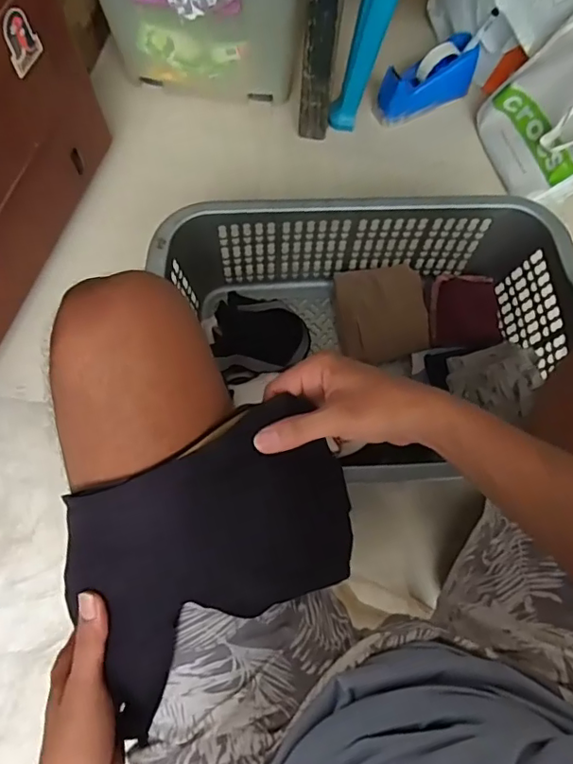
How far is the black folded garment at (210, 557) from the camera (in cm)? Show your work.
Opposite edges: (71, 619), (346, 483)
Real size ~ 22.2 cm
Size in the image = sqrt((346 - 71)**2 + (619 - 483)**2) = 307 px
Focal length ~ 540 px
Distance = focal length * real size / size in the image = 540 * 22.2 / 307 = 39.0 cm
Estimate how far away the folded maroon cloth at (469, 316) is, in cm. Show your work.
Opposite edges: (464, 275), (464, 348)
Real size ~ 12.5 cm
Size in the image = 348 - 275 = 73 px
Distance = focal length * real size / size in the image = 540 * 12.5 / 73 = 92.5 cm
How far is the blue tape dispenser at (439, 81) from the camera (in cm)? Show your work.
Opposite edges: (376, 108), (479, 54)
Real size ~ 22.3 cm
Size in the image = sqrt((479 - 376)**2 + (108 - 54)**2) = 116 px
Distance = focal length * real size / size in the image = 540 * 22.3 / 116 = 103.8 cm
